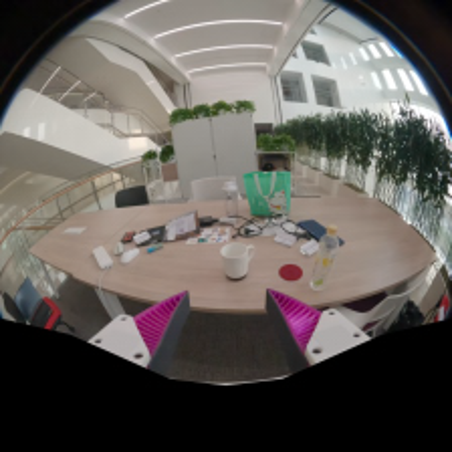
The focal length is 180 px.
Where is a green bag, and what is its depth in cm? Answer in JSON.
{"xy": [269, 192], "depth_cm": 96.3}
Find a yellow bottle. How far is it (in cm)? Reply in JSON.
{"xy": [321, 263], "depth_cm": 45.0}
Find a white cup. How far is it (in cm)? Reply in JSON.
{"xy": [239, 261], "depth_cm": 56.1}
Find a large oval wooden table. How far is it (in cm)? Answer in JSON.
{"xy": [202, 263], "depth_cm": 70.8}
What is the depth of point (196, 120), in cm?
284.9
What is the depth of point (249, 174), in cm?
100.4
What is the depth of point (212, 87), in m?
6.050
